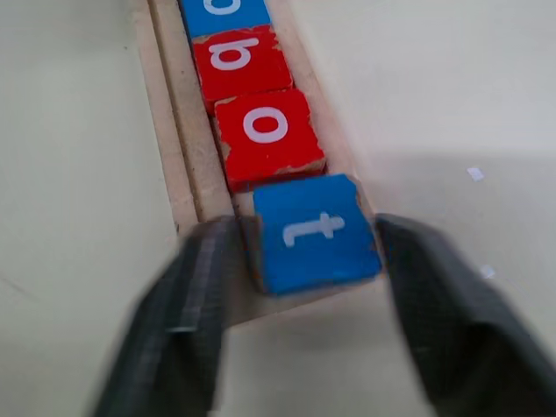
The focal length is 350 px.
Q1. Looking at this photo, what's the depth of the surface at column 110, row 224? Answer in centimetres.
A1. 10.6 centimetres.

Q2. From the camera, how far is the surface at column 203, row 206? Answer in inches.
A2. 4.2 inches.

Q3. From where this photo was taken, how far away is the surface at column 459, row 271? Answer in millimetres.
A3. 69 millimetres.

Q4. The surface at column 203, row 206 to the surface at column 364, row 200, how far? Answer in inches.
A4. 2.0 inches.

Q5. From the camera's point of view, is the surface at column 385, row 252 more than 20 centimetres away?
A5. Nope.

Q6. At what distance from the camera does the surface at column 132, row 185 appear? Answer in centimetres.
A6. 11.1 centimetres.

